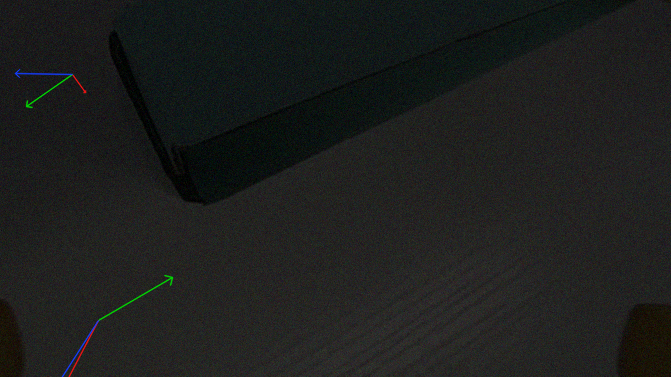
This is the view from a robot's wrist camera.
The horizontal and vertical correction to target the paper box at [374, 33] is 0.010 m to the right and 0.023 m up.
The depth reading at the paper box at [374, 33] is 0.144 m.
